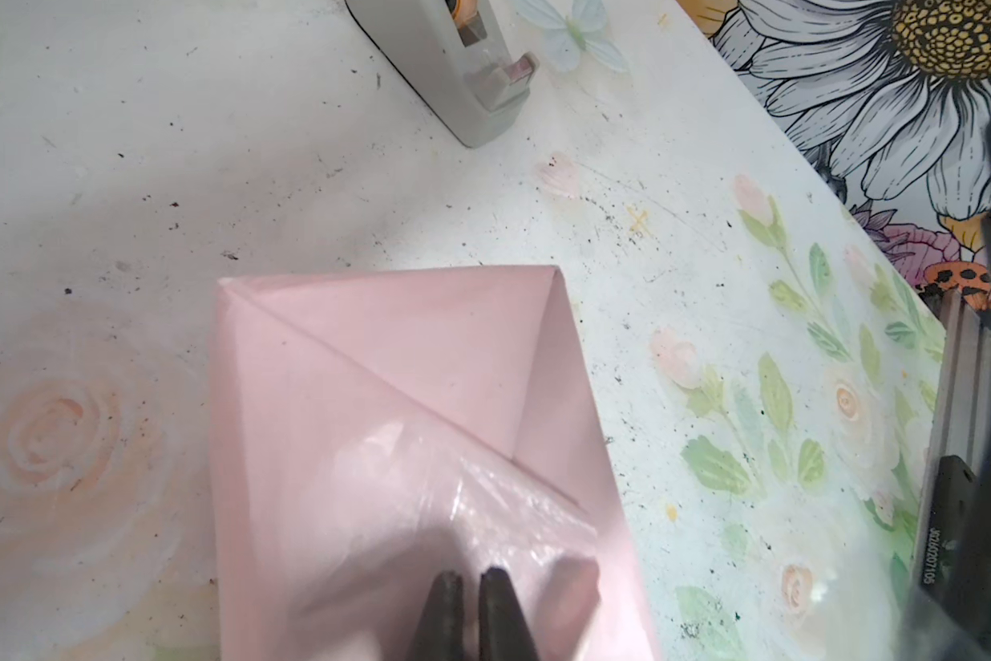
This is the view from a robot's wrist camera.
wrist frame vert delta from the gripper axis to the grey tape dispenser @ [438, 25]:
8 cm up
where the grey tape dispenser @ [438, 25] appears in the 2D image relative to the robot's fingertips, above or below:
Above
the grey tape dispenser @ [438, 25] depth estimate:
29 cm
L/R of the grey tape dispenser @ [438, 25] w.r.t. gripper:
Left
